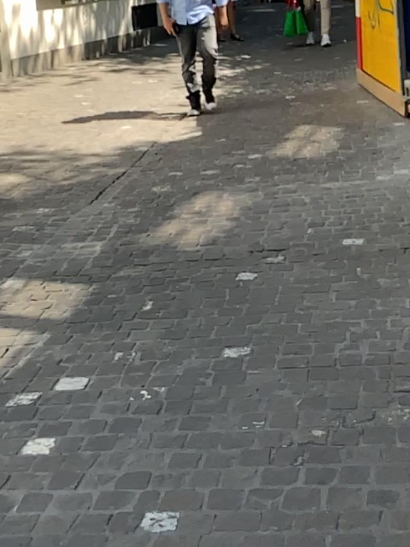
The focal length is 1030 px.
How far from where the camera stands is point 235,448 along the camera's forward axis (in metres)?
2.95

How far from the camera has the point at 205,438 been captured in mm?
3023

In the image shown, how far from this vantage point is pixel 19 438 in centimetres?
316

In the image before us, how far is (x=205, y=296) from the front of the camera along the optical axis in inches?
167

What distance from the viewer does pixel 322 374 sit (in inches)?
132

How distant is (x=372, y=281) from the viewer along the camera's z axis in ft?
13.8

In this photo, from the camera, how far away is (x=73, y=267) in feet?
15.9

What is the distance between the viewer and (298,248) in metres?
4.78
